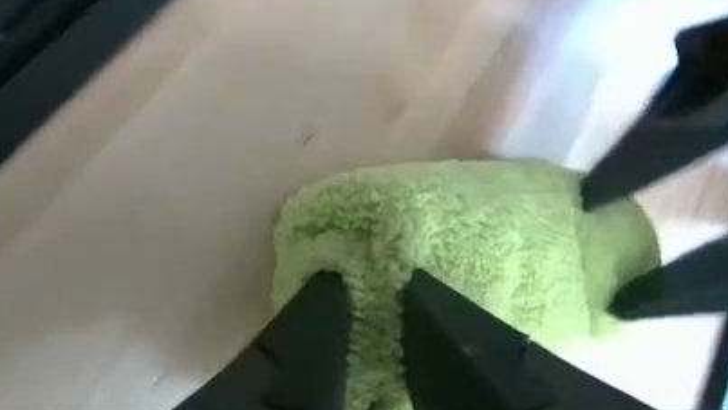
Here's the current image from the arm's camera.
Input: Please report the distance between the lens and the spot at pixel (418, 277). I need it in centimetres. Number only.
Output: 10.2
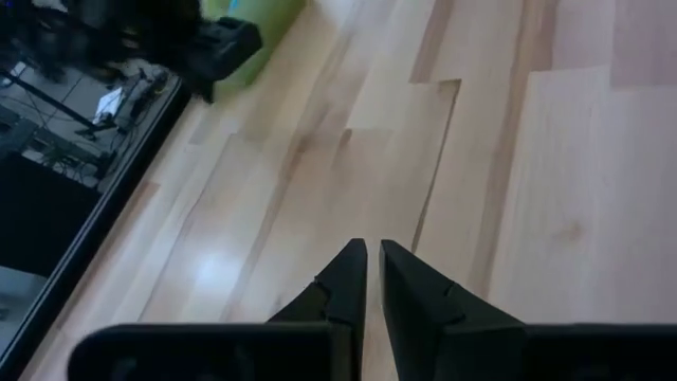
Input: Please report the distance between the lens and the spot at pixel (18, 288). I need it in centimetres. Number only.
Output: 197.9
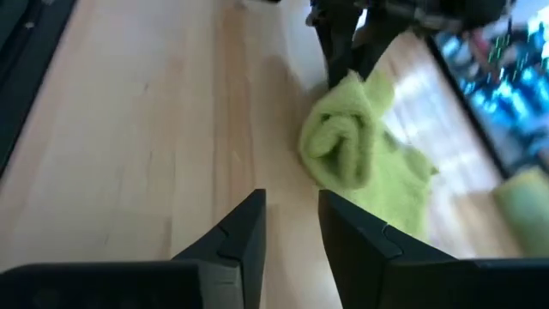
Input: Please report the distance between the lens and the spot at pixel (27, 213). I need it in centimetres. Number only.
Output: 9.0
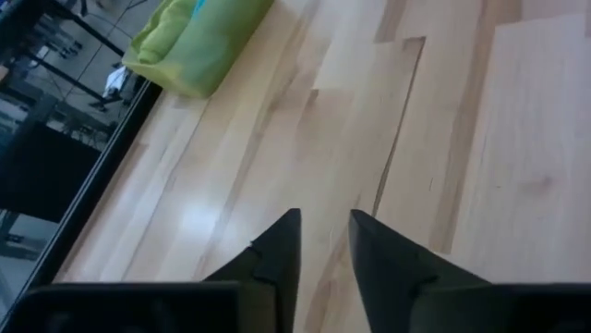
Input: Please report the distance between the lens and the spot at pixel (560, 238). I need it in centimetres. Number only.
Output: 12.8
